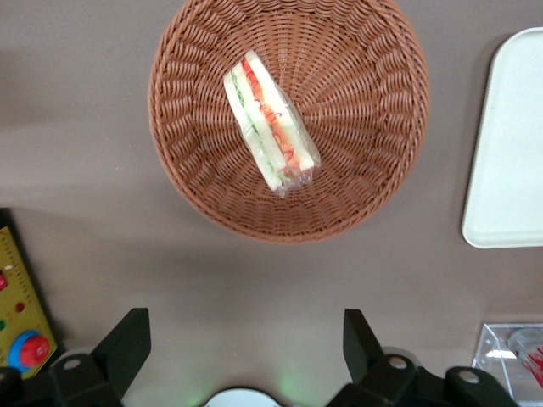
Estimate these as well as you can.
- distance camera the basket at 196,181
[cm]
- The camera is 39.3 cm from the basket at 196,181.
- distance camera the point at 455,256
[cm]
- The camera is 46.7 cm from the point at 455,256.
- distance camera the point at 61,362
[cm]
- The camera is 10.3 cm from the point at 61,362.
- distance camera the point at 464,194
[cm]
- The camera is 42.9 cm from the point at 464,194.
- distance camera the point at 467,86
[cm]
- The camera is 37.6 cm from the point at 467,86.
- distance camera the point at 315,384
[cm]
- The camera is 58.3 cm from the point at 315,384.
